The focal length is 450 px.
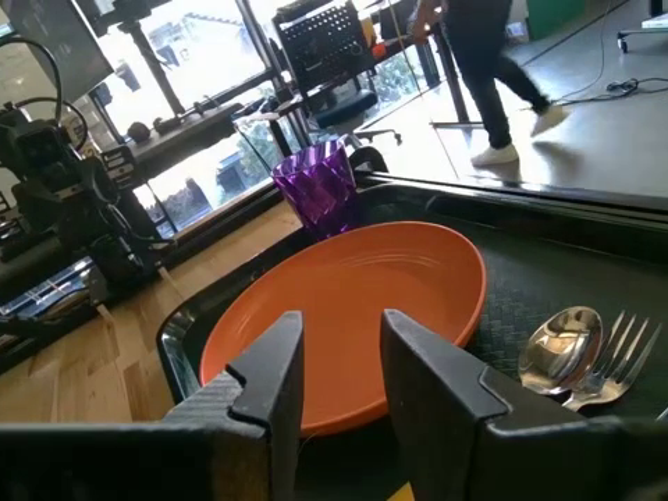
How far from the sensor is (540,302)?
0.344 m

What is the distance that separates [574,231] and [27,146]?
577mm

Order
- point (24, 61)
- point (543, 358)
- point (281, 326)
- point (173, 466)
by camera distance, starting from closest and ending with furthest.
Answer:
1. point (173, 466)
2. point (281, 326)
3. point (543, 358)
4. point (24, 61)

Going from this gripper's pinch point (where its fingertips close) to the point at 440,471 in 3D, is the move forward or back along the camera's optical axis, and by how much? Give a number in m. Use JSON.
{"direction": "back", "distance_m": 0.036}

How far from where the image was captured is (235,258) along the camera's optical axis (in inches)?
25.93

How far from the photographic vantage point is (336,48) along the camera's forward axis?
7.941ft

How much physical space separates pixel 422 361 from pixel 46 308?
0.828 metres

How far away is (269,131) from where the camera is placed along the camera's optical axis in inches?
94.23

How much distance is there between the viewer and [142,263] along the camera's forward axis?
70.6 cm

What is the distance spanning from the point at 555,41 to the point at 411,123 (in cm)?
165.4

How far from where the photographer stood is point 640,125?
233.1 cm

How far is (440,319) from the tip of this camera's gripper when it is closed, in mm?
264

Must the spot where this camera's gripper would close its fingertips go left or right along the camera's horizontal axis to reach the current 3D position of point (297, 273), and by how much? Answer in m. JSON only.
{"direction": "left", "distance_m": 0.043}

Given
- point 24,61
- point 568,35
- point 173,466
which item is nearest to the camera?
point 173,466

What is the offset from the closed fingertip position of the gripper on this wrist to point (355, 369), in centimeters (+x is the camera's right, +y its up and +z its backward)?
(1.3, -7.3, -24.1)

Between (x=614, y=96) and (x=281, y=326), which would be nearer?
(x=281, y=326)

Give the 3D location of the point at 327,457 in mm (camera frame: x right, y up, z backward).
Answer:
(-5, -136, -295)

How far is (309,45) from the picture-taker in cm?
236.8

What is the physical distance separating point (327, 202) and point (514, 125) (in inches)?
110.55

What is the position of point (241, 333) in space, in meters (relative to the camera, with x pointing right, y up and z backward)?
(-0.090, -0.080, -0.430)

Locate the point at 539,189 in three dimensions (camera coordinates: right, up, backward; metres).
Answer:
(0.193, 0.057, -0.440)

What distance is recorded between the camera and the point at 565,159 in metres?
2.349

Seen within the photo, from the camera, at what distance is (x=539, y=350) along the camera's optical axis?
286 mm

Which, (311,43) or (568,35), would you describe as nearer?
(311,43)

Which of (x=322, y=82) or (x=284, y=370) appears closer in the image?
(x=284, y=370)

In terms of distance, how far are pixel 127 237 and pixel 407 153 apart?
287.1 centimetres

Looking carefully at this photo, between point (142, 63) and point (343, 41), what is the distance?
109.2 cm
